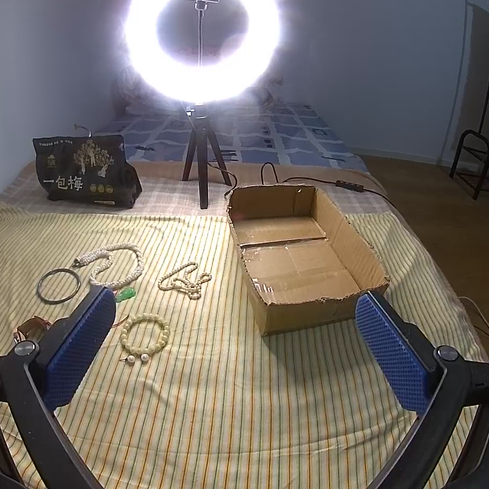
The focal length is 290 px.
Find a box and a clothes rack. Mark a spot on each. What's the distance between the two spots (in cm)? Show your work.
Box: pixel (308, 266), depth: about 41.8 cm
Clothes rack: pixel (479, 180), depth: about 133.3 cm
Difference across the image: about 144.3 cm
Depth difference = 133.3 - 41.8 = 91.5 cm
Straight-line distance = sqrt(difference across the image^2 + depth difference^2) = sqrt(144.3^2 + 91.5^2) = 170.9 cm
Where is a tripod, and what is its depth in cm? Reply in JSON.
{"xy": [203, 131], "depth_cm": 55.4}
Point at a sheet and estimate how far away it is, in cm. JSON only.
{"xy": [229, 407], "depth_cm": 23.8}
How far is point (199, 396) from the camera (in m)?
0.247
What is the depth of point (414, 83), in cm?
159.0
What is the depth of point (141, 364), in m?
0.273
